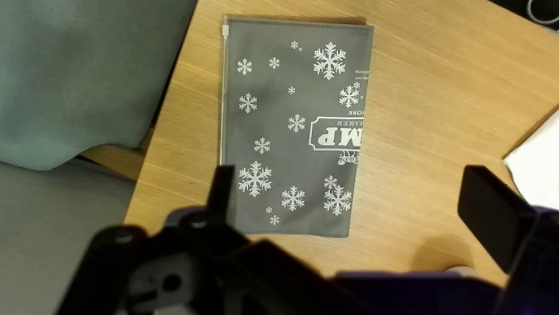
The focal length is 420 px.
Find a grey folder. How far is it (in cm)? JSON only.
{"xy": [296, 62], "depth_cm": 48.9}
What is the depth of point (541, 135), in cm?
58.7
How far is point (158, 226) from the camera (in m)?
0.54
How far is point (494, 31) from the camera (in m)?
0.53
